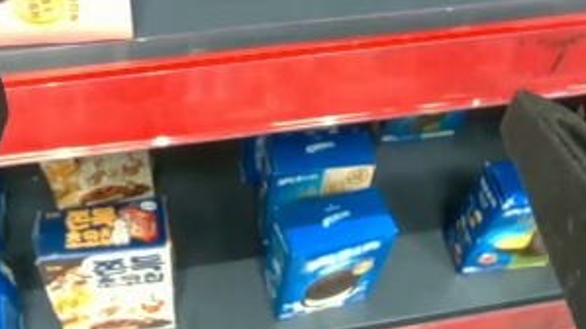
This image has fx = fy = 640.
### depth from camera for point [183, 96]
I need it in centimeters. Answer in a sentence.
Looking through the camera, point [183, 96] is about 28.6 centimeters away.

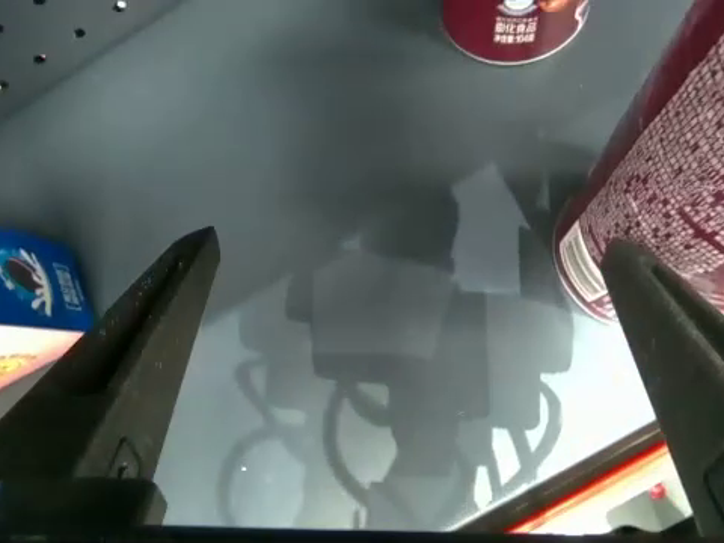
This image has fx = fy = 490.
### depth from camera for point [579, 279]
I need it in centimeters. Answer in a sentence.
Looking through the camera, point [579, 279] is about 17.5 centimeters away.

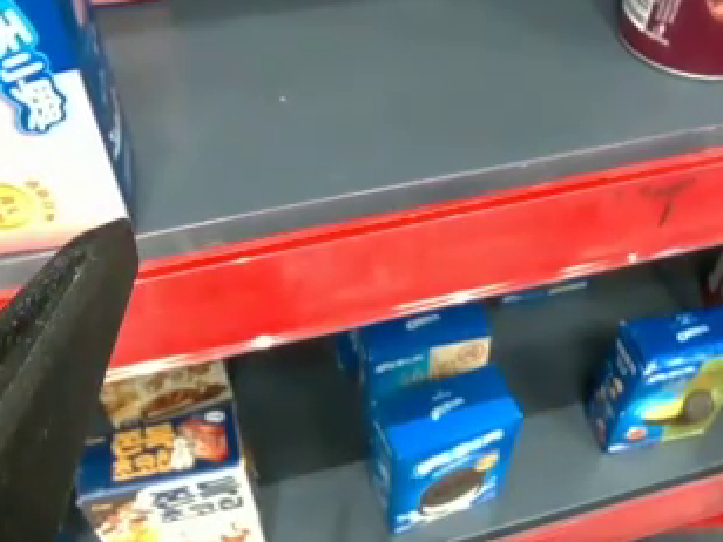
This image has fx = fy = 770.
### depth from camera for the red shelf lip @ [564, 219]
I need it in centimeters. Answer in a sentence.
Looking through the camera, the red shelf lip @ [564, 219] is about 29.7 centimeters away.

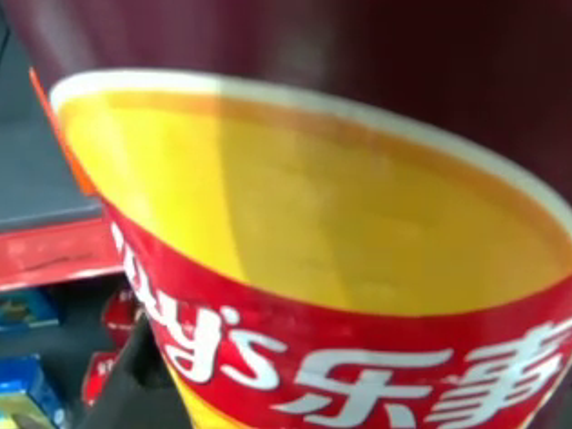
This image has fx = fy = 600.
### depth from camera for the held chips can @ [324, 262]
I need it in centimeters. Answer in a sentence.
Looking through the camera, the held chips can @ [324, 262] is about 4.8 centimeters away.

